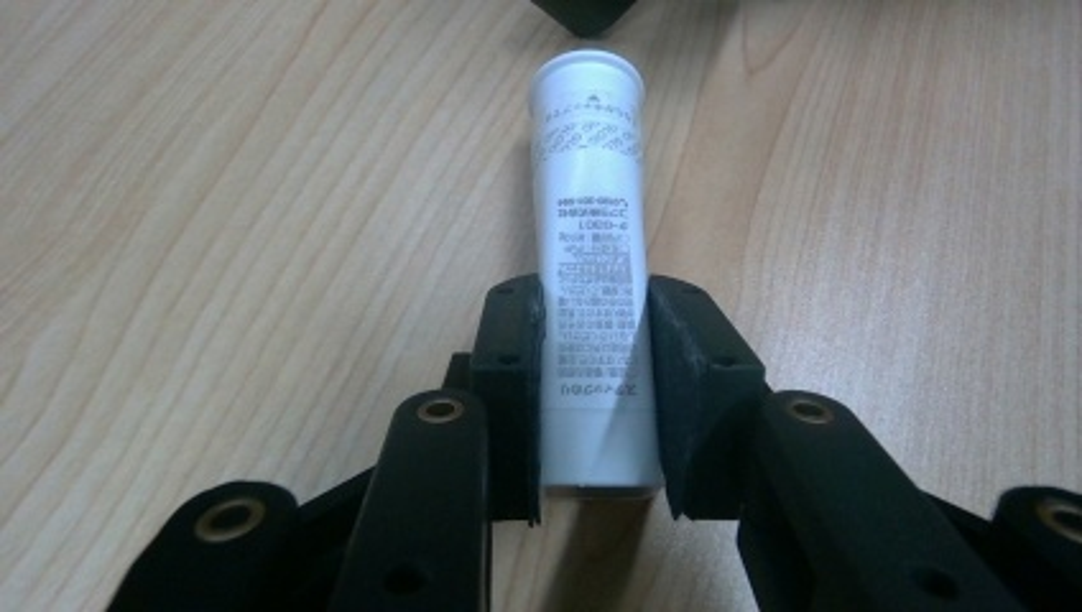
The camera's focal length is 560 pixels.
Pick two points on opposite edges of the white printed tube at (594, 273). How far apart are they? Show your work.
Actual size ≈ 1.9 cm
Edges: (541, 275), (646, 272)
Size in the image = √((646 - 541)² + (275 - 272)²) = 105 px
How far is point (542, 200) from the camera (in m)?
0.111
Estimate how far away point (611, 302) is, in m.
0.096
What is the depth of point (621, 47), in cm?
15.4
